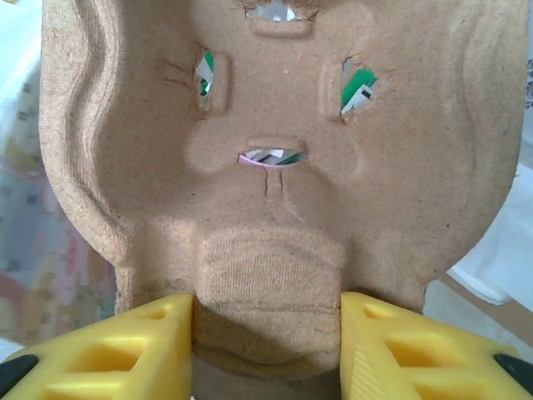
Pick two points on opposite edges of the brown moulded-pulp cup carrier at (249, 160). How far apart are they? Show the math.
Physical size ~ 10.0 cm
Edge pixels: (43, 160), (516, 160)
Size in the image = 516 - 43 = 473 px
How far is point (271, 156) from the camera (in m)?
0.113
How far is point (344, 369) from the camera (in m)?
0.084
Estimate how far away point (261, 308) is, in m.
0.084
